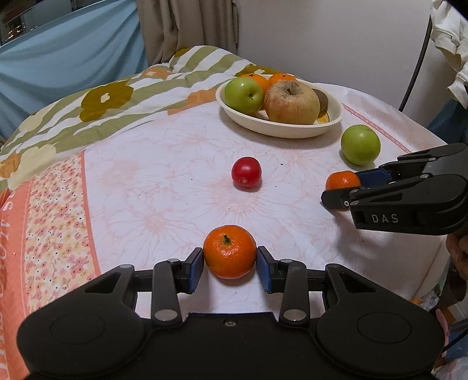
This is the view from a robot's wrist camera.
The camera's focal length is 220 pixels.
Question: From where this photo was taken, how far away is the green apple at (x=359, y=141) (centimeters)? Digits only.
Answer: 21.8

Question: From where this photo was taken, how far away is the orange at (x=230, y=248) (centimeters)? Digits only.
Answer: 13.7

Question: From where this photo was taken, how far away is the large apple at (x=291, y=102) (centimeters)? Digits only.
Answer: 23.1

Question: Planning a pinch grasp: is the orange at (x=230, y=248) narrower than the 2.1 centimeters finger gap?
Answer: No

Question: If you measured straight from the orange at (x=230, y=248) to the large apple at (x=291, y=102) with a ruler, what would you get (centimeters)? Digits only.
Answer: 19.0

